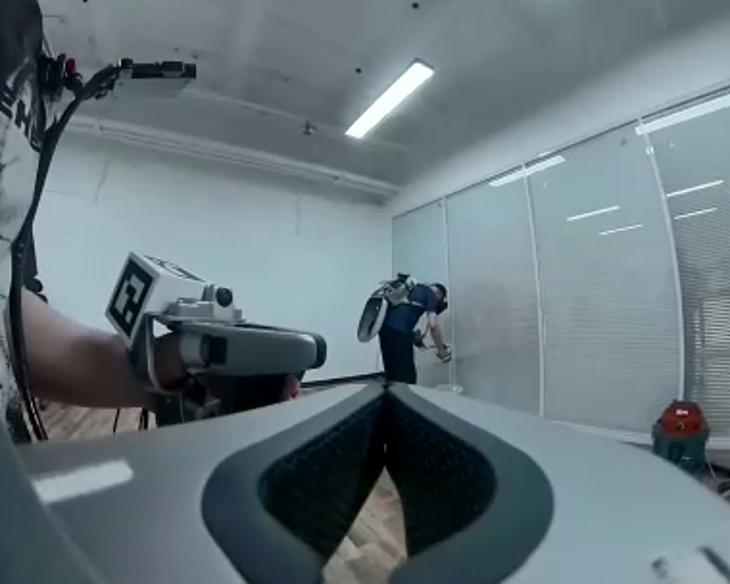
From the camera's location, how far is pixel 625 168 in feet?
4.926

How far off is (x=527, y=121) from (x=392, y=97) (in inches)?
51.38

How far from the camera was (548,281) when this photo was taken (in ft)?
6.990

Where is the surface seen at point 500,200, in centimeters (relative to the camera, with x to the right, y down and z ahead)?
(130.0, -85.7, 249.2)

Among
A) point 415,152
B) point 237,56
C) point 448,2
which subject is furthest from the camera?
point 415,152

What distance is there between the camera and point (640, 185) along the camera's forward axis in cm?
142.7

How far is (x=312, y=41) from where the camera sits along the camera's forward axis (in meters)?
2.255

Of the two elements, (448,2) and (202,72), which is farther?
(202,72)

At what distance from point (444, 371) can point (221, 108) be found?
4231 millimetres

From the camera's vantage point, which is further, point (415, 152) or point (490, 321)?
point (415, 152)

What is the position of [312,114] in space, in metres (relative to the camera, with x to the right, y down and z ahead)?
(-0.751, -2.347, 3.401)

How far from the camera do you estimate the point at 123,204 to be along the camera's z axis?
9.047 ft

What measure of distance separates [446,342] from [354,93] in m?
3.146

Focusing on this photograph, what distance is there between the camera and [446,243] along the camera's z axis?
312.2 cm

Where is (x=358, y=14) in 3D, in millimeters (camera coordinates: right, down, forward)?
(-119, -2520, 1936)

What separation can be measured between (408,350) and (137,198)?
3.451 meters

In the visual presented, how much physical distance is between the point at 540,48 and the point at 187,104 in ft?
13.509

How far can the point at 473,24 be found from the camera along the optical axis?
6.059ft

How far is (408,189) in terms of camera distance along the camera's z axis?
370.0cm

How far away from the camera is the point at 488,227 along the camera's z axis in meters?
2.628

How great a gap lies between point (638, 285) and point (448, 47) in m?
2.733

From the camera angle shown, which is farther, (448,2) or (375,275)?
(375,275)

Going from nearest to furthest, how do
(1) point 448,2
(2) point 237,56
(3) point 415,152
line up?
(1) point 448,2
(2) point 237,56
(3) point 415,152
